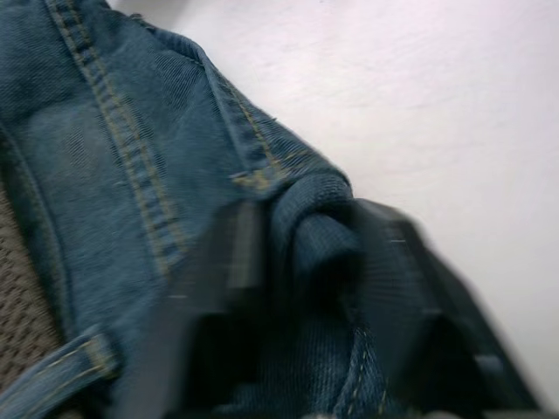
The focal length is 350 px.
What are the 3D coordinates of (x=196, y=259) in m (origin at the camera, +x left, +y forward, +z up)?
(0.016, 0.066, -0.010)

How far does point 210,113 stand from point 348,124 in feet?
0.176

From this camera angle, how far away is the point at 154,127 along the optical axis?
0.136 meters

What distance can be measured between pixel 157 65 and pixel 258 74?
4.4 centimetres

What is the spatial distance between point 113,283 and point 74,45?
0.123 metres

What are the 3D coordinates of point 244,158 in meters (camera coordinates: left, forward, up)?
(0.010, 0.099, 0.015)

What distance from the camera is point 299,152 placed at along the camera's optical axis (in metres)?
0.098

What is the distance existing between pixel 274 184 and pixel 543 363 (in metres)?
0.085

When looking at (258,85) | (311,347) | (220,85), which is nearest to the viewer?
(311,347)

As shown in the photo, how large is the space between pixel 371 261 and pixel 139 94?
12.4 centimetres

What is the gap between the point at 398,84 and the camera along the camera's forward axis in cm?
13.8

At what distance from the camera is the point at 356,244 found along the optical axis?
78 mm

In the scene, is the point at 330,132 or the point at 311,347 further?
the point at 330,132

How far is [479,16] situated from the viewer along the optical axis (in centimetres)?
14.4

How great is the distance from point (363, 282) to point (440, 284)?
0.018 meters

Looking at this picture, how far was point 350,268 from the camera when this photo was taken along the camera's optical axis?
0.263 feet

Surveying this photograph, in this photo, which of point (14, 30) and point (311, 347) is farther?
point (14, 30)

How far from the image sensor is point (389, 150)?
0.125m

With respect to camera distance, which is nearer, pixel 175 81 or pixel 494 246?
pixel 494 246

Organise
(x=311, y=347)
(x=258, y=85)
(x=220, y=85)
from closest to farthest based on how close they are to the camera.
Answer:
(x=311, y=347) < (x=220, y=85) < (x=258, y=85)

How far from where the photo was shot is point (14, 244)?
11.9 centimetres

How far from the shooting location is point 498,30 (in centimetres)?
13.8

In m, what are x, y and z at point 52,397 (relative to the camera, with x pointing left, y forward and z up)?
(0.055, 0.083, -0.046)
